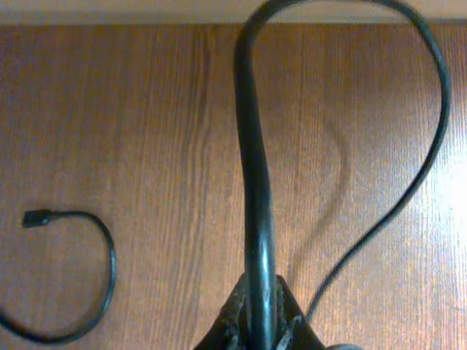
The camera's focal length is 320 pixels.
the small plug horizontal side vs hand ... Left.
jaw tips to the small plug forward along the approach axis ... 0.183 metres.
